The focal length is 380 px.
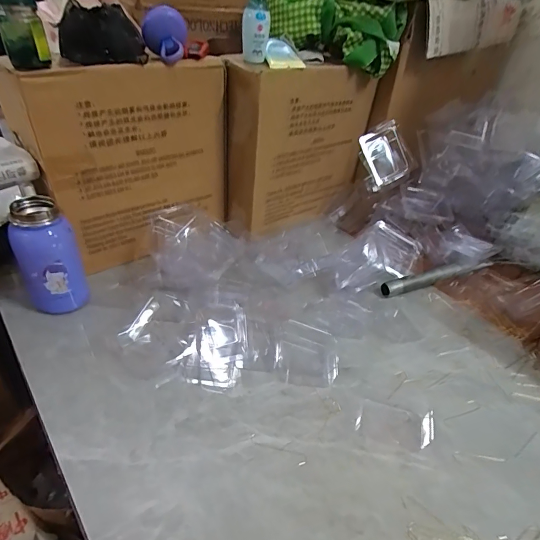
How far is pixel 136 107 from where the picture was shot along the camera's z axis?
542 millimetres

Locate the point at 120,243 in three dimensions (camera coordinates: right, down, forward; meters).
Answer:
(-0.241, -0.039, 0.621)

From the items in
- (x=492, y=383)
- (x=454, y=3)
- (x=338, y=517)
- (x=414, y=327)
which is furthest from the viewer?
(x=454, y=3)

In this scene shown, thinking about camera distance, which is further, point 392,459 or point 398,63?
point 398,63

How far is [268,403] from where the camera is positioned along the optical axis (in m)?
0.432

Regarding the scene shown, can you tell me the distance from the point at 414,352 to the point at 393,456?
18.0 centimetres

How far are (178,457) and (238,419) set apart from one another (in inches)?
3.02

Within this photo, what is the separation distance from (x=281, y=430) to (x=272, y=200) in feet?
1.454

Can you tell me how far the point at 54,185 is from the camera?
1.734 ft

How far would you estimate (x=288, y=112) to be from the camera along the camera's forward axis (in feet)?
2.093

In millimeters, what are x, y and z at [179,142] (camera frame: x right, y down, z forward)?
(-138, -188, 612)

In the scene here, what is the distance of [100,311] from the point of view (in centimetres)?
54.4

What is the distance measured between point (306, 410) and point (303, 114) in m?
0.476

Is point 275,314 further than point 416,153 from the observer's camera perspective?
No

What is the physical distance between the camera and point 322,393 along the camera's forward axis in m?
0.453

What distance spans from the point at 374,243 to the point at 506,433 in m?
0.338

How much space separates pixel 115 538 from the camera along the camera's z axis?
0.296 metres

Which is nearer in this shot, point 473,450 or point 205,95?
point 473,450

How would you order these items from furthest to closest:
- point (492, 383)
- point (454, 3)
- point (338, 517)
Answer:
point (454, 3) > point (492, 383) > point (338, 517)

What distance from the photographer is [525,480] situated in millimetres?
379

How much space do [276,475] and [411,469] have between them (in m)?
0.144

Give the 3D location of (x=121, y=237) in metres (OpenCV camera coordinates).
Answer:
(-0.237, -0.047, 0.618)

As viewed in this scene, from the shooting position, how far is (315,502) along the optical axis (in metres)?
0.336
